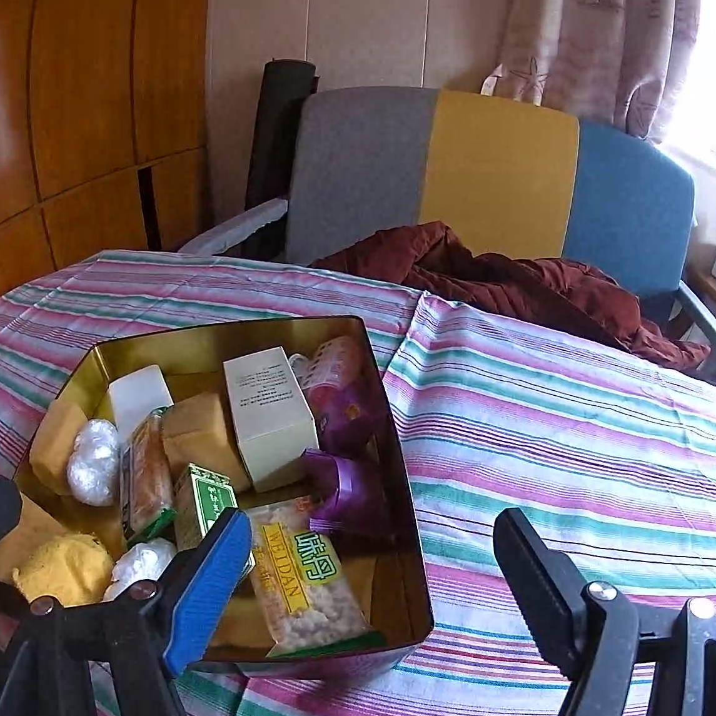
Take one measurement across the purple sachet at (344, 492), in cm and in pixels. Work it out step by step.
Physical size ≈ 4.0 cm
Endpoints: (318, 496), (381, 488)
Apparent size = √((381 − 318)² + (496 − 488)²) = 64 px
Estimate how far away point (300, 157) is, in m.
0.909
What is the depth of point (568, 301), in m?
0.521
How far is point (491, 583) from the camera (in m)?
0.218
